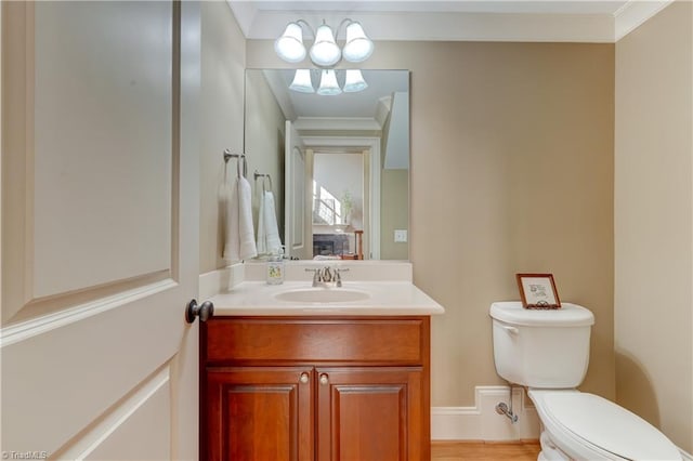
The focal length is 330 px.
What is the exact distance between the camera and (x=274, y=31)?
1744 mm

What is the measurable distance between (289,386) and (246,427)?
200 mm

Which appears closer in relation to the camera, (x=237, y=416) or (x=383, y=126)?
(x=237, y=416)

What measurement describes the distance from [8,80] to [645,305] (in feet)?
7.43

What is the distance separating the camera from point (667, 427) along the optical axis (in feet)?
4.83

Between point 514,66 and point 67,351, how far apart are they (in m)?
2.11

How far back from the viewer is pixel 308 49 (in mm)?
1766

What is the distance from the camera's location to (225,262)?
1529 millimetres

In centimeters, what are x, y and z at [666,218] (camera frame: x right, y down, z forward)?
(145, -6, 150)

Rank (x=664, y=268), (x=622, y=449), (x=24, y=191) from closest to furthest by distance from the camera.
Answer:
(x=24, y=191) → (x=622, y=449) → (x=664, y=268)

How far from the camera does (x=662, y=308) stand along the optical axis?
4.99 feet

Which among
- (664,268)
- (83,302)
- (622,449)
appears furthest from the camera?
(664,268)

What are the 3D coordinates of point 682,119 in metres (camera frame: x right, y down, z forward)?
(1.45, -0.48, 1.43)

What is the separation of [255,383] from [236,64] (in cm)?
146

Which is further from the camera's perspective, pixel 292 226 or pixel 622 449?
pixel 292 226

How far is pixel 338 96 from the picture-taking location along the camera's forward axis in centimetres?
181

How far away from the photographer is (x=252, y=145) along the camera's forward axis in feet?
5.83

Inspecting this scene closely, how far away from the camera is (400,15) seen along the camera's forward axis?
1.74 metres

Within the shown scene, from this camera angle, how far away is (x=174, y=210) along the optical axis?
73cm

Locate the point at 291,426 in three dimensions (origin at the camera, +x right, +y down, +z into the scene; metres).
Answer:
(-0.19, 0.68, 1.14)

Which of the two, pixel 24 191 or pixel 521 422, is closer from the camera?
pixel 24 191

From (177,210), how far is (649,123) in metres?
2.06

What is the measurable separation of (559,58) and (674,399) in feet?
5.63
